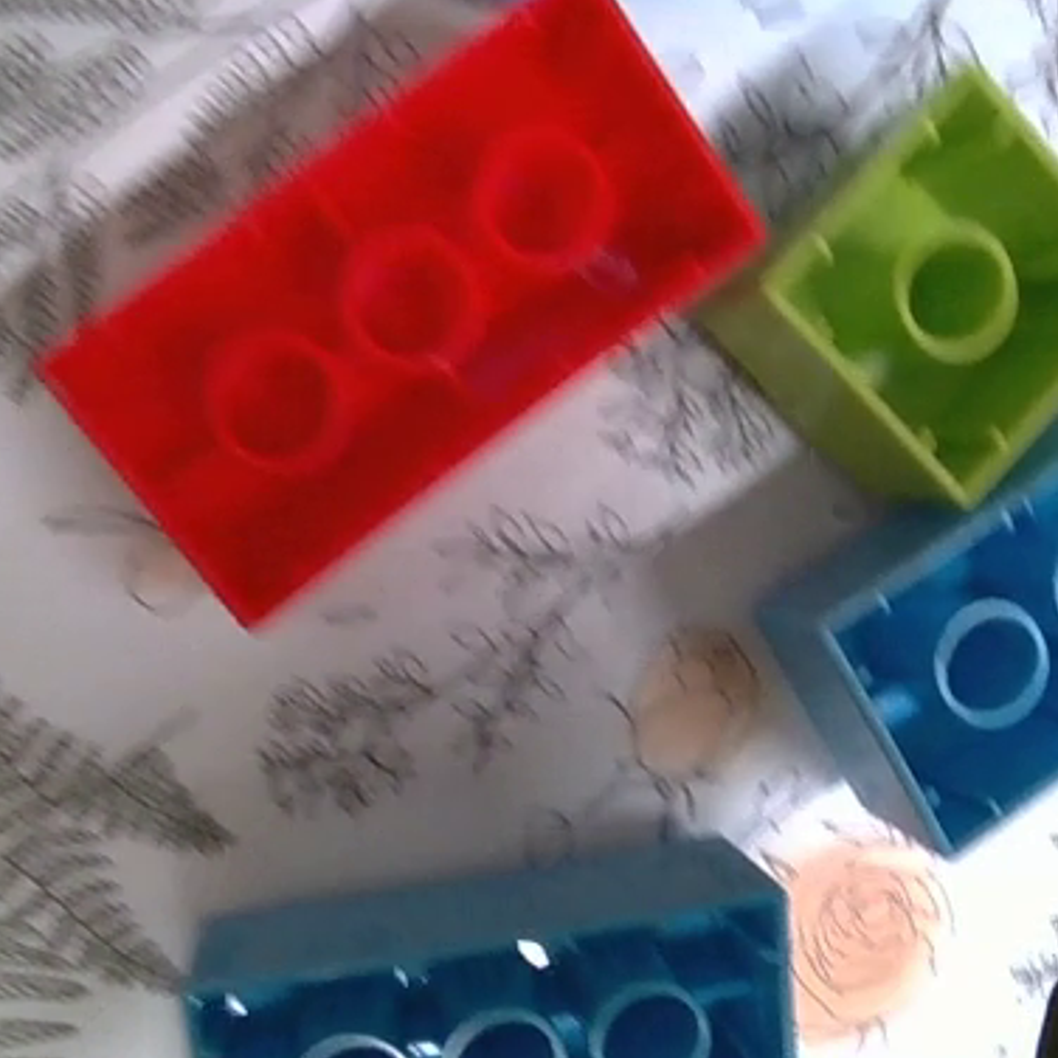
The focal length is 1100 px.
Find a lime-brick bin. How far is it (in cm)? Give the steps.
Location: (927, 319)
Edges: (831, 189), (1050, 420)
Apparent size = √((1050 − 831)² + (420 − 189)²) = 318 px
True size ≈ 3.3 cm
Distance from the camera = focal length × true size ÷ apparent size = 1100 × 3.3 ÷ 318 = 11.4 cm
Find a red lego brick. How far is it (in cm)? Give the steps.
Location: (308, 372)
Edges: (142, 496), (674, 99)
Apparent size = √((674 − 142)² + (496 − 99)²) = 664 px
True size ≈ 6.3 cm
Distance from the camera = focal length × true size ÷ apparent size = 1100 × 6.3 ÷ 664 = 10.4 cm
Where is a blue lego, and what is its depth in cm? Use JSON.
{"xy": [513, 1036], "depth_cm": 11.9}
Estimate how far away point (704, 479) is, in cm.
13.3
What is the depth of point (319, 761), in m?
0.131
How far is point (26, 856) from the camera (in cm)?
12.8
